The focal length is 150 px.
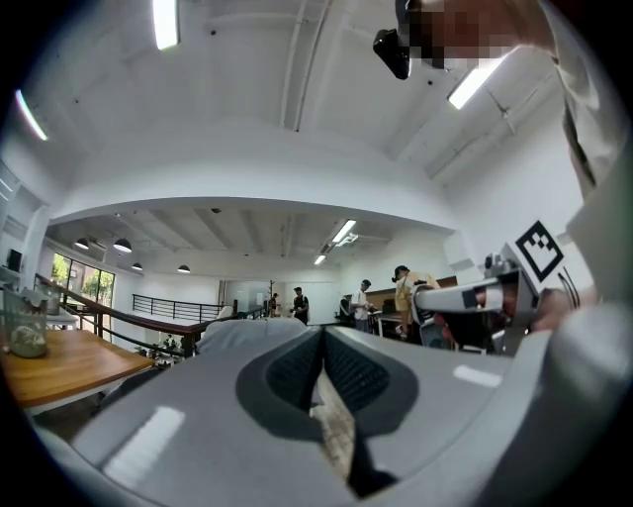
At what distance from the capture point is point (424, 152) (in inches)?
82.92

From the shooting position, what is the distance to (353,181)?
180.0cm

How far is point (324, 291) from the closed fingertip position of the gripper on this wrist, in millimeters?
7437

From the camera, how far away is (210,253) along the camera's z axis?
21.219 ft

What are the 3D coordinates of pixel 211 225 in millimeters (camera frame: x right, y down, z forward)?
(-3810, -975, 4527)

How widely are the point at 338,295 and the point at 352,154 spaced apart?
6.59 metres

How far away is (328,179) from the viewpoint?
1708 mm

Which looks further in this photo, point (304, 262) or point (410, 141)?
point (304, 262)

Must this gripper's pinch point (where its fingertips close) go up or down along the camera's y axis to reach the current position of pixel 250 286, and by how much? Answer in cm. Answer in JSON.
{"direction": "down", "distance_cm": 172.9}

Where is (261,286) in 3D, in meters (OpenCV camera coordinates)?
(-3.066, 1.785, 7.488)

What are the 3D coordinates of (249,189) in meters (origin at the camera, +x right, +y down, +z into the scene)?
(-0.735, -0.668, 1.417)

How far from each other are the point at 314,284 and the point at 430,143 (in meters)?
6.79

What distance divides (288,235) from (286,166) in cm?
364.7

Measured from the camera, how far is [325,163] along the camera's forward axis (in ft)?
5.84

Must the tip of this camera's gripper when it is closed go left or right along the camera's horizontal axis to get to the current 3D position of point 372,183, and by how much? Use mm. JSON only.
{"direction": "right", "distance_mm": 719}

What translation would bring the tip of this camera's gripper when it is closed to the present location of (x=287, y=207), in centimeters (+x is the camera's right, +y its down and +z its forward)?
(-36.5, -55.8, 148.1)

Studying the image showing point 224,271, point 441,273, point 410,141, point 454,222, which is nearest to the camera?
point 410,141

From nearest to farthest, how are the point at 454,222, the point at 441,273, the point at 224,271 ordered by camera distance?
1. the point at 454,222
2. the point at 441,273
3. the point at 224,271

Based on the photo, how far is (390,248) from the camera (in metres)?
4.56

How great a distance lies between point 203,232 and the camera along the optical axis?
498.0cm

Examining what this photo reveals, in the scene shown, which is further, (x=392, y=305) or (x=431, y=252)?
(x=392, y=305)

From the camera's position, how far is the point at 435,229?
2.15 m

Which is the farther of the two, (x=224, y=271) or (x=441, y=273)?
(x=224, y=271)

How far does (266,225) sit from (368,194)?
3.91 metres

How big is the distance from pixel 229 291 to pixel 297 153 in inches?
299.51

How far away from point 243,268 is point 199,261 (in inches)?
93.61

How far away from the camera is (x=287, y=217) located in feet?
13.61
